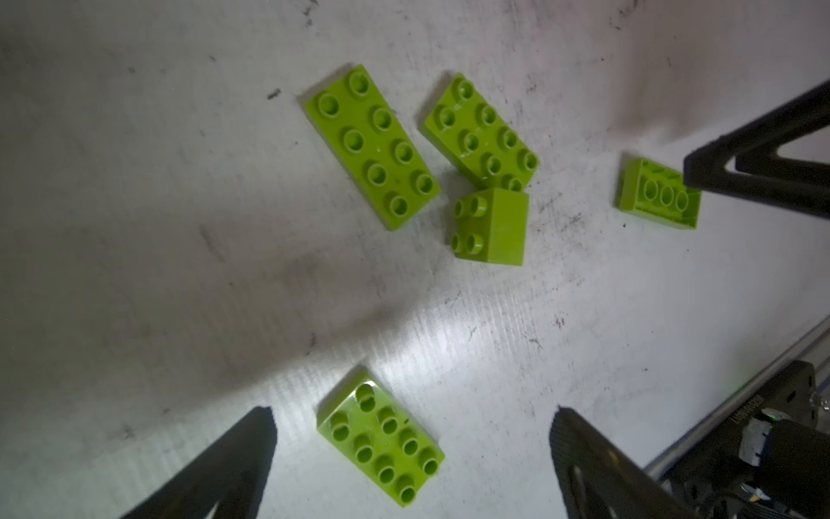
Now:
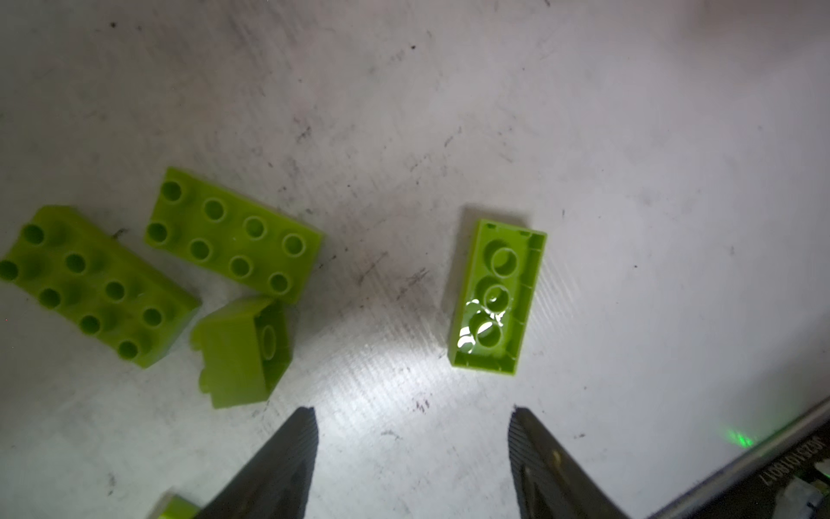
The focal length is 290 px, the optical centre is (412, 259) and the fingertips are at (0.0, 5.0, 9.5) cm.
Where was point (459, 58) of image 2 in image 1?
[623, 77]
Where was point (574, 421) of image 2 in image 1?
[643, 356]
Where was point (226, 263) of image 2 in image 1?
[486, 159]
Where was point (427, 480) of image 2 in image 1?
[551, 388]
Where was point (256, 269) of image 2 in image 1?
[503, 171]
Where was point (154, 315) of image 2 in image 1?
[427, 183]
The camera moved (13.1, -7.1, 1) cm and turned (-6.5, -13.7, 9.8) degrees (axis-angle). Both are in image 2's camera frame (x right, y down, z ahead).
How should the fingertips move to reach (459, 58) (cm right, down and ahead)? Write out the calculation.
In image 1: (623, 77)
Lens distortion: small
With the camera's turn undone = (623, 77) rotated by (6.5, 13.7, -9.8) degrees = (733, -82)
Disparity in x = 733 - 459 = 274 px
Pixels from centre = 733 - 412 = 321 px
Depth = (focal length · move right - pixels from centre · move ahead) / disparity = (290 · 13.1 - 321 · 1) / 274 = (3799 - 321) / 274 = 3478 / 274 = 12.7 cm
Right of the camera ≈ 2.1 cm
Down from the camera ≈ -8.2 cm
Offset = (right, down, depth) - fingertips = (2.1, -8.2, 12.7) - (0.0, 5.0, 9.5) = (2.1, -13.2, 3.2) cm
Would the fingertips close on that exact spot? no
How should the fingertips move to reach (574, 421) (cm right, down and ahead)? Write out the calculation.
In image 1: (643, 356)
Lens distortion: small
With the camera's turn undone = (643, 356) rotated by (6.5, 13.7, -9.8) degrees = (792, 285)
Disparity in x = 792 - 574 = 218 px
Pixels from centre = 792 - 412 = 380 px
Depth = (focal length · move right - pixels from centre · move ahead) / disparity = (290 · 13.1 - 380 · 1) / 218 = (3799 - 380) / 218 = 3419 / 218 = 15.7 cm
Right of the camera ≈ 8.8 cm
Down from the camera ≈ 8.2 cm
Offset = (right, down, depth) - fingertips = (8.8, 8.2, 15.7) - (0.0, 5.0, 9.5) = (8.8, 3.2, 6.2) cm
Would the fingertips close on that exact spot? no
